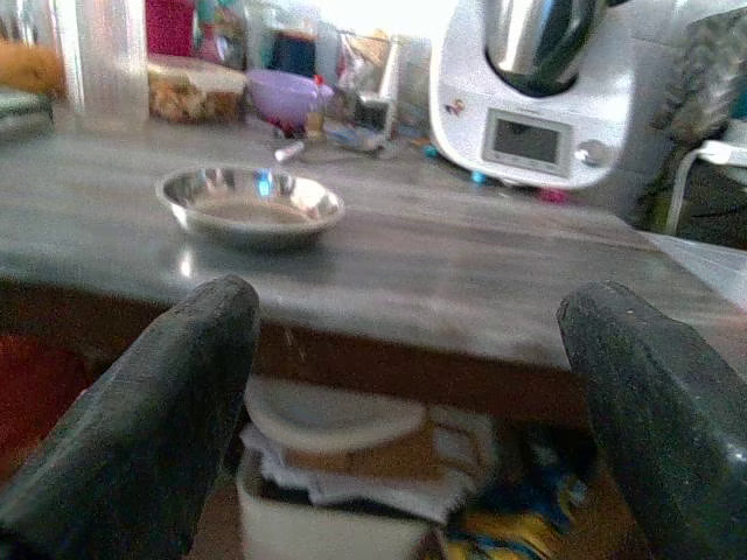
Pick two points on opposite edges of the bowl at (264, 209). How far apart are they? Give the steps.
True span ≈ 12.4 cm
Edges: (157, 196), (340, 219)
Span in pixels = sqrt((340 - 157)^2 + (219 - 196)^2) = 184 px
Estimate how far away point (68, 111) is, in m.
0.567
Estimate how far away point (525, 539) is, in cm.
67.4
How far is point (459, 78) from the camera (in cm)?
64.8
